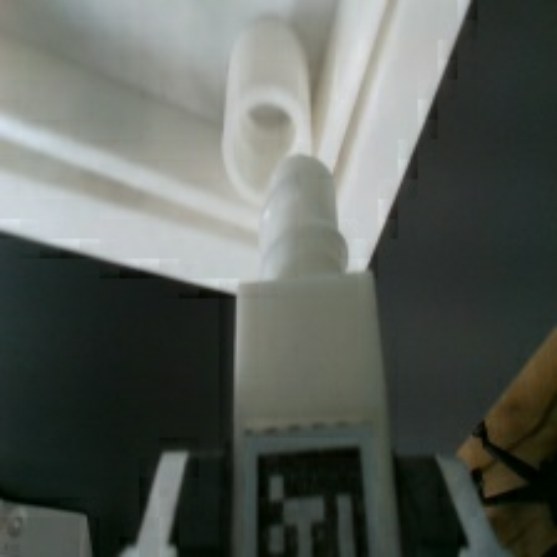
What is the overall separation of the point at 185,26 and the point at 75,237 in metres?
0.07

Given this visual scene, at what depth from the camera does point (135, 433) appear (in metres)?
0.29

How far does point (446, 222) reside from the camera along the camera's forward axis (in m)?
0.20

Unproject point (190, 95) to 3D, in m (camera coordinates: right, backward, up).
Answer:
(-0.039, -0.165, 0.042)

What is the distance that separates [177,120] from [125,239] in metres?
0.04

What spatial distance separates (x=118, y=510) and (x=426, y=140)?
12.24 inches

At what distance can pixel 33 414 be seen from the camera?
0.28m

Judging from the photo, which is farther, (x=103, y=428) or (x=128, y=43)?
(x=103, y=428)

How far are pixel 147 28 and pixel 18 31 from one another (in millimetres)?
50

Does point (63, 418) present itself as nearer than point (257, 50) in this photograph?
No

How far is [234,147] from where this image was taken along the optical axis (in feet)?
0.48

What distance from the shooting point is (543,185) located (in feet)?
0.63

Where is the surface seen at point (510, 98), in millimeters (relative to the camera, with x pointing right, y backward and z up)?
(98, -170, 43)

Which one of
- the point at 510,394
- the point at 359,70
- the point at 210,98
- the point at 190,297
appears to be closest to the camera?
the point at 359,70

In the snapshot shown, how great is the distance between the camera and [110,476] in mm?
319

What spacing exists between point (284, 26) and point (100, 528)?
33.1cm

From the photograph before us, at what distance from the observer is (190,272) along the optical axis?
17.0cm

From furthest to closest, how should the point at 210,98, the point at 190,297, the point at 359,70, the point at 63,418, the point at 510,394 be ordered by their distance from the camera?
the point at 510,394 → the point at 63,418 → the point at 190,297 → the point at 210,98 → the point at 359,70

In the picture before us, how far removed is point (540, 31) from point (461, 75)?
1.20 inches

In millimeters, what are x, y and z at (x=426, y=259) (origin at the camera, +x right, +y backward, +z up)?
(78, -213, 4)

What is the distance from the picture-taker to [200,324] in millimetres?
234

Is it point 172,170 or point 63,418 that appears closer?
point 172,170

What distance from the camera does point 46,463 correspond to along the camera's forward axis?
0.31m
